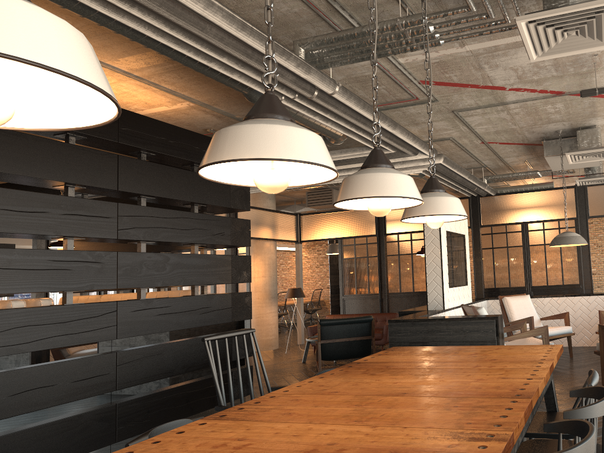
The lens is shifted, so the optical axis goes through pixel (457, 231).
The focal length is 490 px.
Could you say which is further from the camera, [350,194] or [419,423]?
[350,194]

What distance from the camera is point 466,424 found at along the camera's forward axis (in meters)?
1.53

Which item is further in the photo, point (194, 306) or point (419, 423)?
point (194, 306)

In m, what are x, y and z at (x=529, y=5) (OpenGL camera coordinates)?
(0.50, 1.58, -3.43)

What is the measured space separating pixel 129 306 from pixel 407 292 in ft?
23.1

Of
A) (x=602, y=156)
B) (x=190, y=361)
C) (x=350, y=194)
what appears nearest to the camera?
(x=350, y=194)

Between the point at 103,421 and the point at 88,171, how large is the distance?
1854 mm

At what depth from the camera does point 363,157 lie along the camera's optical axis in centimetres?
601

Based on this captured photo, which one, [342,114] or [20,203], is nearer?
[20,203]

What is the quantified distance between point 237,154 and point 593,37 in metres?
2.62

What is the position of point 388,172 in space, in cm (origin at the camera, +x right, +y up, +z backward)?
(-26, 22, -187)

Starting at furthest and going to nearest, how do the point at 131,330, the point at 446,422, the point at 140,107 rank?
the point at 140,107 → the point at 131,330 → the point at 446,422

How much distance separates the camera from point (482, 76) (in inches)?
182

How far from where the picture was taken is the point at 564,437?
2362mm

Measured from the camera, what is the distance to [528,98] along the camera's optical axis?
5.28m

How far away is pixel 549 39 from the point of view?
3116mm

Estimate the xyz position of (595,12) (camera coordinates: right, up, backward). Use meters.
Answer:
(0.82, 1.31, -2.95)

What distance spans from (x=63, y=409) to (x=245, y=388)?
175 cm

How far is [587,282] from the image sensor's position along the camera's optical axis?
8.63 m

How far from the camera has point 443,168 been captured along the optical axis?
681 cm

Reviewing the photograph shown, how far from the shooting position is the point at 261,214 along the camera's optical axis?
9354mm

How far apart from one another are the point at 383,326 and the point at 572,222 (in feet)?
13.8

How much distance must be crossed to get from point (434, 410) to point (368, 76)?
11.5 feet
